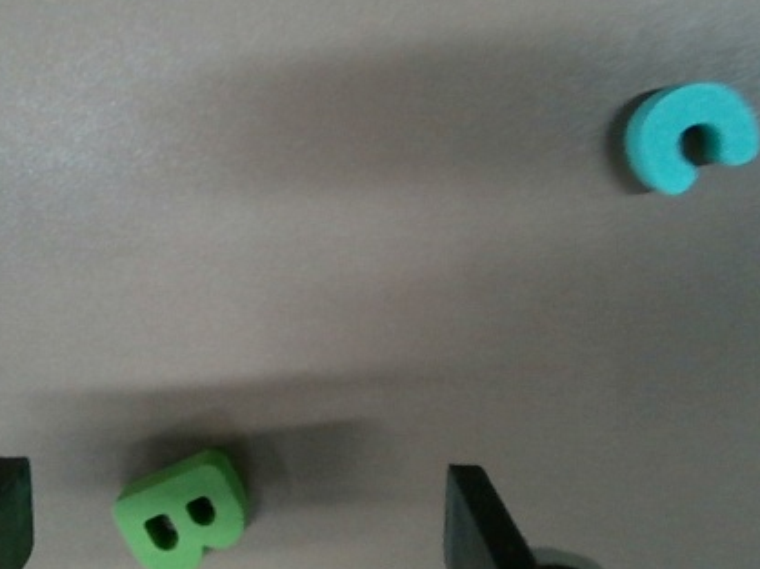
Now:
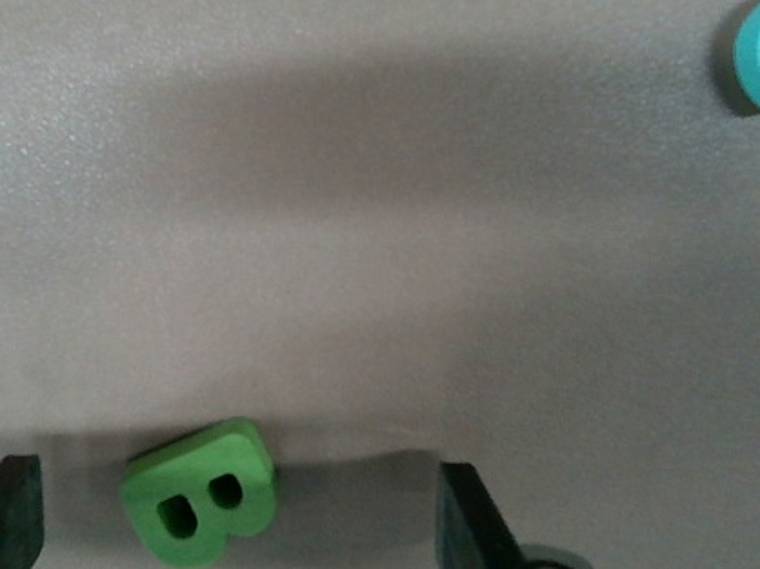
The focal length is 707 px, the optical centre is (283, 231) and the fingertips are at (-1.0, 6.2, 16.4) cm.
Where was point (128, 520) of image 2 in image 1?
[118, 530]
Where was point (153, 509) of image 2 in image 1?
[140, 525]
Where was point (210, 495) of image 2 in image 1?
[188, 514]
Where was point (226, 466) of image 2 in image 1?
[201, 490]
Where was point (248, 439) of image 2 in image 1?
[220, 469]
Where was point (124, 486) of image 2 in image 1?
[115, 504]
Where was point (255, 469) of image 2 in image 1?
[226, 494]
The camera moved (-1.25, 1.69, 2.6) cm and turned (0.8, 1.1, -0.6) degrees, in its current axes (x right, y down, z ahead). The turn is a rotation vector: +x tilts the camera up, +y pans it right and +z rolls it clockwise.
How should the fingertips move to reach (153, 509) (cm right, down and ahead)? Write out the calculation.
Match in image 1: (140, 525)
Lens distortion: small
With the camera's turn undone = (140, 525) rotated by (-0.8, -1.1, 0.6) degrees = (122, 536)
Disparity in x = 122 − 153 = -31 px
Pixels from centre = 122 − 283 = -161 px
Depth = (focal length × move right − pixels from centre × move ahead) / disparity = (707 × (-1.25) − (-161) × 2.6) / (-31) = (-883.75 − (-418.6)) / (-31) = -465.15 / (-31) = 15.0 cm
Right of the camera = (x − centre x) × depth / focal length = (153 − 283) × 15.0 / 707 = -2.8 cm
Down from the camera = (y − centre y) × depth / focal length = (509 − 231) × 15.0 / 707 = 5.9 cm
Offset = (right, down, depth) − fingertips = (-2.8, 5.9, 15.0) − (-1.0, 6.2, 16.4) = (-1.8, -0.3, -1.4) cm
Would closing now pinch that exact spot? yes
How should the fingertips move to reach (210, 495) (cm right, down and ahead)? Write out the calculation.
Match in image 1: (188, 514)
Lens distortion: small
With the camera's turn undone = (188, 514) rotated by (-0.8, -1.1, 0.6) degrees = (171, 525)
Disparity in x = 171 − 210 = -39 px
Pixels from centre = 171 − 283 = -112 px
Depth = (focal length × move right − pixels from centre × move ahead) / disparity = (707 × (-1.25) − (-112) × 2.6) / (-39) = (-883.75 − (-291.2)) / (-39) = -592.55 / (-39) = 15.2 cm
Right of the camera = (x − centre x) × depth / focal length = (210 − 283) × 15.2 / 707 = -1.6 cm
Down from the camera = (y − centre y) × depth / focal length = (495 − 231) × 15.2 / 707 = 5.7 cm
Offset = (right, down, depth) − fingertips = (-1.6, 5.7, 15.2) − (-1.0, 6.2, 16.4) = (-0.6, -0.5, -1.2) cm
Would closing now pinch that exact spot? yes
